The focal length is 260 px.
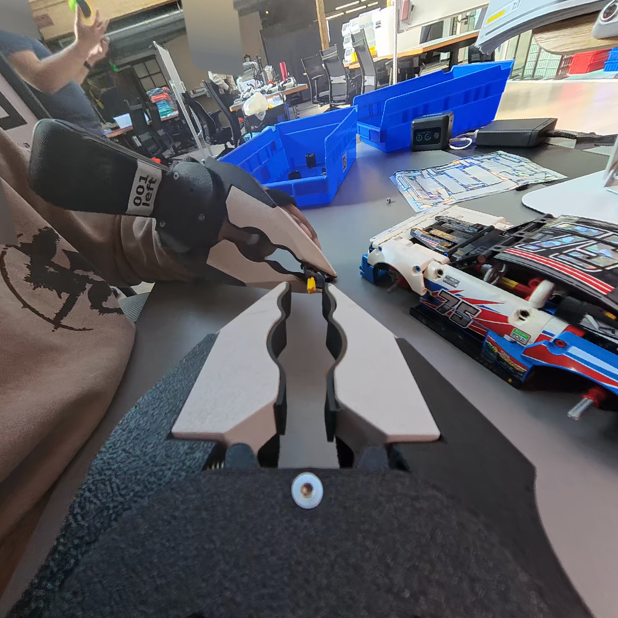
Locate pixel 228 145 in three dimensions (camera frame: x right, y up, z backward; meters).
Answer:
(-1.201, 2.423, -3.846)

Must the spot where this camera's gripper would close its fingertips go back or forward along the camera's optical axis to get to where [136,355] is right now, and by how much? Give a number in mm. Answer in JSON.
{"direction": "forward", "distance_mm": 138}

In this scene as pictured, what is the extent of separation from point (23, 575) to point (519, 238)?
392 millimetres

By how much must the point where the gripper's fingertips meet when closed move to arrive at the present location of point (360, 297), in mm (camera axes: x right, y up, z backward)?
(55, -2, -124)

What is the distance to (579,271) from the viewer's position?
14.6 cm

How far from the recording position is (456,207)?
27.4 cm

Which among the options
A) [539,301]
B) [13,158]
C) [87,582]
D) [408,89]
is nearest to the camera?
[87,582]

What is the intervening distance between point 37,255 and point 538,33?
0.532 meters

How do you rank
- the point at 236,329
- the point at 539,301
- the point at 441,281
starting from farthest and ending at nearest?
the point at 441,281 → the point at 539,301 → the point at 236,329

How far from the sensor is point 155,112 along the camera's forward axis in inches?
181.24

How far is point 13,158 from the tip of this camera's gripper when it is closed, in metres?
0.348

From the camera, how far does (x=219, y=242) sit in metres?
0.220

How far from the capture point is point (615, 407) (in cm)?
15.1

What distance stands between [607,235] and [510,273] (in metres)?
0.055

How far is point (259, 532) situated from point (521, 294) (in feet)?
0.789

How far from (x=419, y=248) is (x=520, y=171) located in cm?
31.2

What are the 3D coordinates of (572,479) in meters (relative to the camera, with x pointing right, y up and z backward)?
(0.139, -0.090, -0.137)

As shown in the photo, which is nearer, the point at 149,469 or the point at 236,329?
the point at 149,469

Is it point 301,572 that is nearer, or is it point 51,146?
point 301,572

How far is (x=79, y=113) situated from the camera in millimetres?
1026

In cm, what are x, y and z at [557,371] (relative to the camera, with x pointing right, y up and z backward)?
(17.0, -4.3, -17.7)

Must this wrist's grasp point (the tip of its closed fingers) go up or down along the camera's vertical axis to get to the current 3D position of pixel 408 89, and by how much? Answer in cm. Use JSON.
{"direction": "up", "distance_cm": 57.5}

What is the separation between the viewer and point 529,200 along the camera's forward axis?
0.329m

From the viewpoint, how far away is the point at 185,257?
0.217 metres

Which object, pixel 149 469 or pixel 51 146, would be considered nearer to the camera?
pixel 149 469

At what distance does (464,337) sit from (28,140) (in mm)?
879

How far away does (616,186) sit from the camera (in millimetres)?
300
